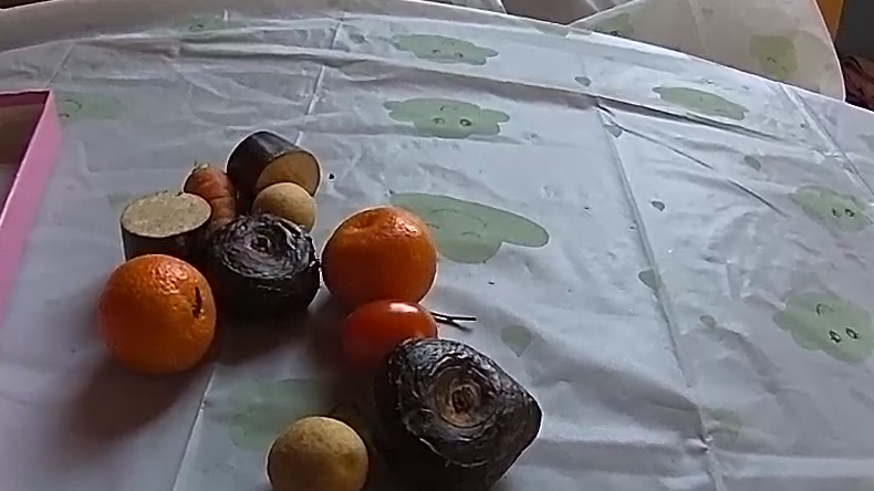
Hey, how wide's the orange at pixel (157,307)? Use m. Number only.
0.038

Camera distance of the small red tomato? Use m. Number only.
0.213

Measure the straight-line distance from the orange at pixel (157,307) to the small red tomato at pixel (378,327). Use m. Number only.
0.069

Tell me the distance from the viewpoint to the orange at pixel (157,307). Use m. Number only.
0.201

